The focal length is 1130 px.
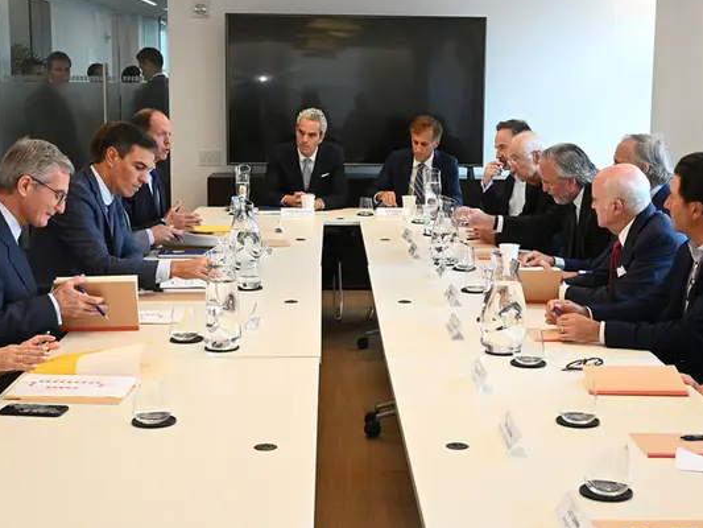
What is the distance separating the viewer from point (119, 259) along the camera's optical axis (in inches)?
188

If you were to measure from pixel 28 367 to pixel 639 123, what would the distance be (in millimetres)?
8152

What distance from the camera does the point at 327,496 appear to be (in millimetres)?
4560

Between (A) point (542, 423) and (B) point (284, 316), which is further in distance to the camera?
(B) point (284, 316)

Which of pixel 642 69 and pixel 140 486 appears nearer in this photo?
pixel 140 486

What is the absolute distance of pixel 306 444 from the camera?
2589 mm

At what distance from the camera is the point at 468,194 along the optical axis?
8524mm

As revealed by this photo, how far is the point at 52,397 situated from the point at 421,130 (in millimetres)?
5361

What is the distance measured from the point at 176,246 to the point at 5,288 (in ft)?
7.00

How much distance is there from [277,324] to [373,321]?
4.02 metres

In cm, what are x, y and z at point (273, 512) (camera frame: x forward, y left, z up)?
(217, 15, -48)

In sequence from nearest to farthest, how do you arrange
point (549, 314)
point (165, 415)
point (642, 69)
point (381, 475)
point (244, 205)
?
point (165, 415) < point (549, 314) < point (381, 475) < point (244, 205) < point (642, 69)

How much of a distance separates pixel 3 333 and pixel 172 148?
22.1 feet

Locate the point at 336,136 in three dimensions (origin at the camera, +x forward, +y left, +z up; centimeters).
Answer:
(1003, 13, 112)

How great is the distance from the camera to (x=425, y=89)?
33.0 feet

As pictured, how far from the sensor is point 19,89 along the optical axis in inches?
425

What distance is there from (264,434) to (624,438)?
0.85 meters

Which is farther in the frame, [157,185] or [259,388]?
[157,185]

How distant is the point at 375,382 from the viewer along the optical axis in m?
6.35

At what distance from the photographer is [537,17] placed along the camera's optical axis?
10.2 meters

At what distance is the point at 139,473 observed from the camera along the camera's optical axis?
7.85 feet

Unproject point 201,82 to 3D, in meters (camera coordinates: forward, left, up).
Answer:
(10.15, 1.34, 1.62)

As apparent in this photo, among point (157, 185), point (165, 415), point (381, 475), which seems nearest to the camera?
point (165, 415)
